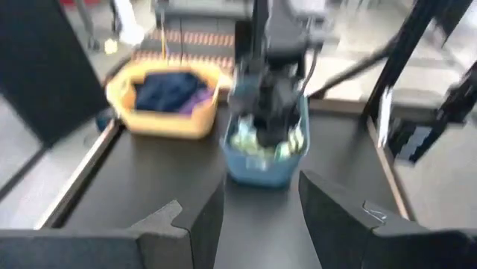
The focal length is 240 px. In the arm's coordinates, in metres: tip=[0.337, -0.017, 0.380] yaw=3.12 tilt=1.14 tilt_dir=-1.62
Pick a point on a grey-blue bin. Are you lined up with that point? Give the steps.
Grey-blue bin: at (252, 172)
Going straight down, the gripper lands: below the image
Gap right in the image ≈ 0.028 m
Gap up in the image ≈ 0.242 m
Image right, in the arm's axes = (cos(yaw), sin(yaw)) = (cos(3.12), sin(3.12)) = (-1.000, 0.022)
Image up, in the arm's axes = (-sin(yaw), cos(yaw)) = (-0.022, -1.000)
Move = gap right × image right + gap up × image up = 0.028 × (-1.000, 0.022) + 0.242 × (-0.022, -1.000) = (-0.033, -0.241) m
Target = tip + move = (0.337, -0.017) + (-0.033, -0.241) = (0.304, -0.258) m
Length of the move = √((-0.033)² + (-0.241)²) = 0.243 m
Lined up (within 0.02 m)? 0.243 ≥ 0.02, so no
